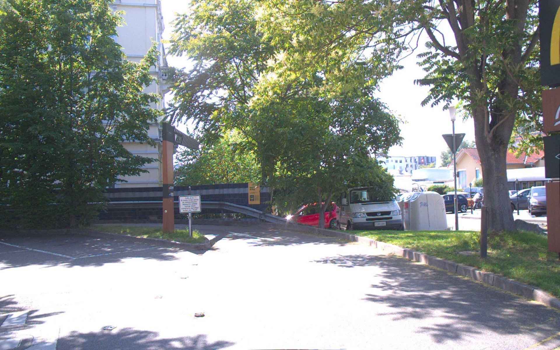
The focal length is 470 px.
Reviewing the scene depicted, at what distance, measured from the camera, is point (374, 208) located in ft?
53.3

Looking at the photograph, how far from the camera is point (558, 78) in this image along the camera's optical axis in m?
7.63

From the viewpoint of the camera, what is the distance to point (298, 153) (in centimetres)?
1738

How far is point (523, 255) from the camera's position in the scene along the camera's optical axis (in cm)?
820

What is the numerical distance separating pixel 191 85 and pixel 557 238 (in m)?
14.4

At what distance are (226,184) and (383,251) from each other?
1497 cm

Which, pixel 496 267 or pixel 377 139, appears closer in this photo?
pixel 496 267

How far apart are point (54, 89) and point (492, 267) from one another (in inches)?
550

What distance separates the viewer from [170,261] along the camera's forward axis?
1059 centimetres

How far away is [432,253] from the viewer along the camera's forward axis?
29.3 ft

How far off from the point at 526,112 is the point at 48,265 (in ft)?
35.7

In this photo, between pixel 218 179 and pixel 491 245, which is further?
pixel 218 179

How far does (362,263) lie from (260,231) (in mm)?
7529

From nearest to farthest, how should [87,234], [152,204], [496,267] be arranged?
[496,267]
[87,234]
[152,204]

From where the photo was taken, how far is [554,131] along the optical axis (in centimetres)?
771

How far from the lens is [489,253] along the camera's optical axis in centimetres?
775

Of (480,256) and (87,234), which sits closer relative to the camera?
(480,256)

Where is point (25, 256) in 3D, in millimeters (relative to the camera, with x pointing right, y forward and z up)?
(-6472, 11748, -2005)

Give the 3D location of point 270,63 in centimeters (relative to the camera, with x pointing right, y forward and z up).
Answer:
(-28, 952, 210)

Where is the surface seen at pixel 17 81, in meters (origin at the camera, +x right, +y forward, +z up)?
(-8.05, 14.21, 2.60)

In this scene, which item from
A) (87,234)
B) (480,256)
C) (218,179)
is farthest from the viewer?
(218,179)

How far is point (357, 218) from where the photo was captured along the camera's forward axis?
16205 millimetres

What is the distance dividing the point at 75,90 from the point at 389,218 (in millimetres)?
12388
